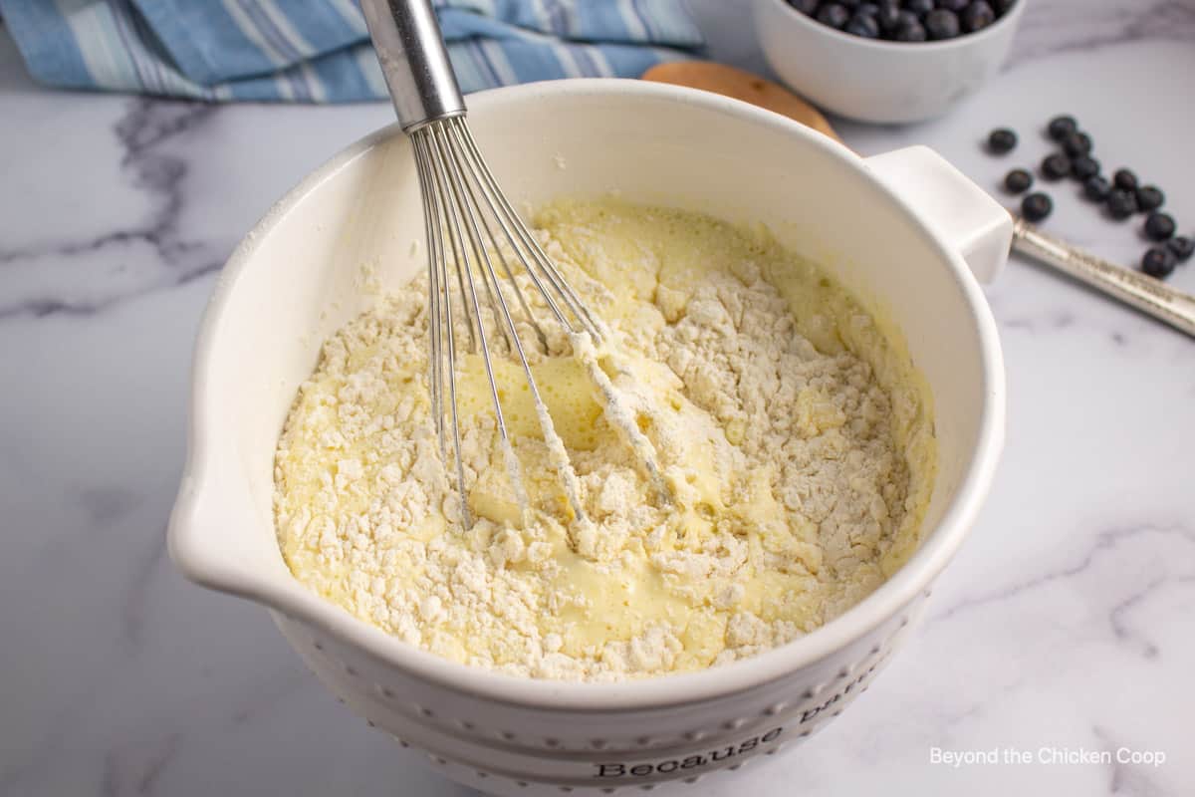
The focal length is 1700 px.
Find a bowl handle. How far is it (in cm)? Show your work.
Pixel: (949, 205)
Endpoints: (885, 151), (1008, 259)
Size in the image = sqrt((1008 - 885)^2 + (259 - 151)^2) = 164 px
Physical size ≈ 4.8 cm
Depth = focal length * physical size / size in the image = 1700 * 4.8 / 164 = 49.8 cm
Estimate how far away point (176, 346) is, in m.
0.623
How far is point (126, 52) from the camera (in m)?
0.690
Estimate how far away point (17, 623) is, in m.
0.547
